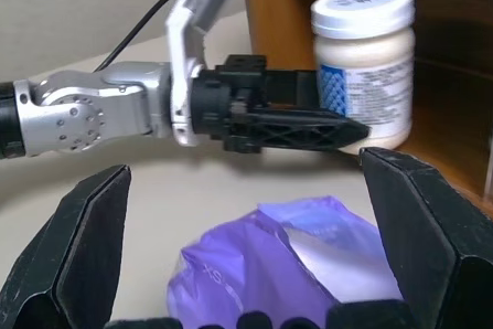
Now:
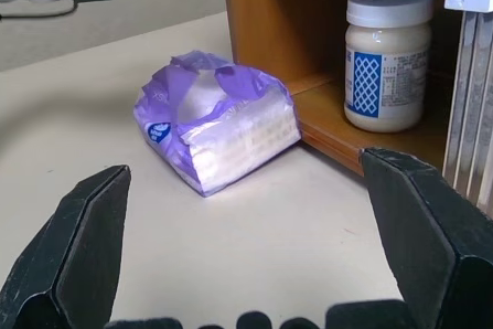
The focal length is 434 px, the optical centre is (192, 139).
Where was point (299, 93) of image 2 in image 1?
hidden
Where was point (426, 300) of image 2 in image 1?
on the gripper
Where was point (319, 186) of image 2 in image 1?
[351, 192]
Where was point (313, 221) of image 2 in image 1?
hidden
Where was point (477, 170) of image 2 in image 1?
out of view
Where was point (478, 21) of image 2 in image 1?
out of view
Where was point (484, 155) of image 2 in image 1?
out of view
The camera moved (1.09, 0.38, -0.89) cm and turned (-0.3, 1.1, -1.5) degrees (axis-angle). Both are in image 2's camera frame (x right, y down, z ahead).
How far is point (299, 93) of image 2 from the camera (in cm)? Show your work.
In image 1: hidden, so can't triangulate
Depth by eye ≈ 36.5 cm
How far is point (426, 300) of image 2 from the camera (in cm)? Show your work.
In image 1: it moves with the camera, so can't triangulate
Depth by eye ≈ 7.4 cm
